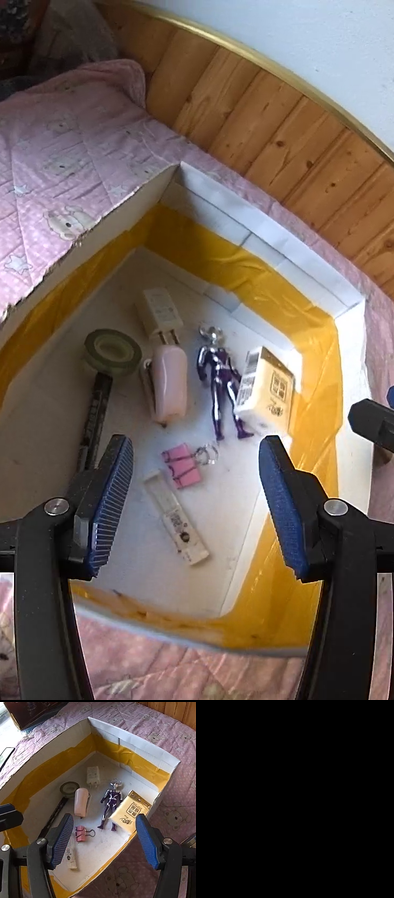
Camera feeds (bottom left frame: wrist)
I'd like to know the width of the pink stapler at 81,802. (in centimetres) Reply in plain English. To grasp the pink stapler at 81,802, the gripper must open about 2.9 centimetres.
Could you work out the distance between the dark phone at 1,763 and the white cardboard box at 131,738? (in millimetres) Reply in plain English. A straight line from the dark phone at 1,763 to the white cardboard box at 131,738 would be 546 millimetres long.
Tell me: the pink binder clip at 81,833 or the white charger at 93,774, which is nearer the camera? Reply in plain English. Between the pink binder clip at 81,833 and the white charger at 93,774, the one that comes first in depth is the pink binder clip.
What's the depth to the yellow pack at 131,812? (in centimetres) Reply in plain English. From the lens, the yellow pack at 131,812 is about 23.7 centimetres away.
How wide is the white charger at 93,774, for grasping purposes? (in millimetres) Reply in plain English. A grasp on the white charger at 93,774 requires a jaw opening of about 31 millimetres.
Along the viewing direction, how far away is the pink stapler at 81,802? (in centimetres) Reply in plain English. In this image, the depth of the pink stapler at 81,802 is roughly 25.8 centimetres.
